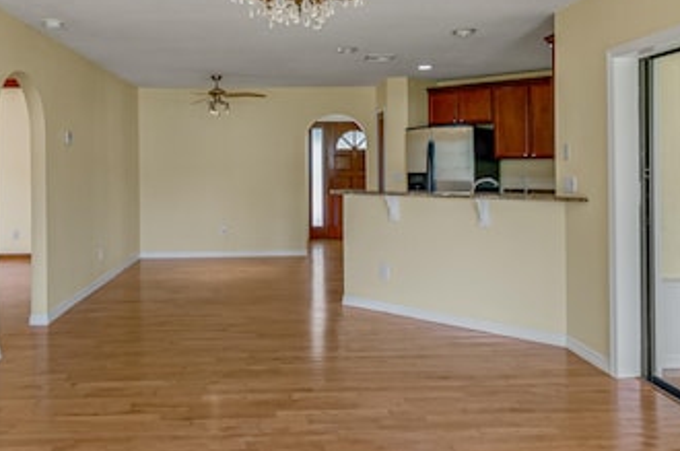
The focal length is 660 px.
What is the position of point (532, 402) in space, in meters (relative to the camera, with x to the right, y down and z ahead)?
(1.04, 0.95, 3.75)

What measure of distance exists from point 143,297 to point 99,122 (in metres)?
1.95

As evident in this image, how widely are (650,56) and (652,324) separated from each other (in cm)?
157

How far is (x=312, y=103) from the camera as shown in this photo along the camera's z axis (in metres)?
9.29

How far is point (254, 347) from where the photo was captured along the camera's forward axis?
4.80 m

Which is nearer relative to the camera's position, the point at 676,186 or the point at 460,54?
the point at 676,186

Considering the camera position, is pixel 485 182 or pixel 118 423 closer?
pixel 118 423

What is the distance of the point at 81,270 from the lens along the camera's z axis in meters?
6.37

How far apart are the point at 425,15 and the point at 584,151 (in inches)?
57.0

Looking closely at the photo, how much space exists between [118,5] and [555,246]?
343cm

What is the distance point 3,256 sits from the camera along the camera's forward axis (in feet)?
30.1

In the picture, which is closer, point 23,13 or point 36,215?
point 23,13

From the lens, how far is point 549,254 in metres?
4.87

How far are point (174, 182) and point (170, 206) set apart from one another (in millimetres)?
350

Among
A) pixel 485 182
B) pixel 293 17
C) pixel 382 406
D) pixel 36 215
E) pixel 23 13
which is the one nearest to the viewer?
pixel 293 17

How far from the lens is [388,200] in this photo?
5862 millimetres

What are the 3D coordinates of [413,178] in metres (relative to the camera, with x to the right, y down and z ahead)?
(0.82, -0.55, 7.61)

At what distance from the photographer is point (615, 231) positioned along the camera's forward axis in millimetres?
4057

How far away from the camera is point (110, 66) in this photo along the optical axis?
269 inches

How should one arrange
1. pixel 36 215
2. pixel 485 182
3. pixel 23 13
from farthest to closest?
pixel 485 182
pixel 36 215
pixel 23 13

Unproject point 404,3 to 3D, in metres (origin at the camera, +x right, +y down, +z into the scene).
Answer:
(0.43, -1.48, 4.34)

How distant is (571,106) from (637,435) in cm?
224

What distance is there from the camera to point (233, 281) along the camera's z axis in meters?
7.50
